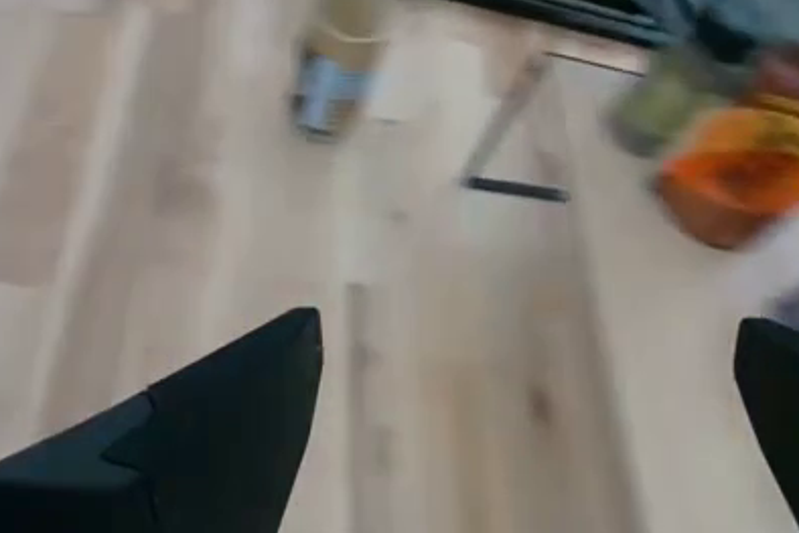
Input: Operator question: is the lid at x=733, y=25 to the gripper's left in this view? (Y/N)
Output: N
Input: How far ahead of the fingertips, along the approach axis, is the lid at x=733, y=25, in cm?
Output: 26.5
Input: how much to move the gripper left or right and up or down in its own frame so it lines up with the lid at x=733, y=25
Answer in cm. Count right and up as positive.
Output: [12.7, 3.6]
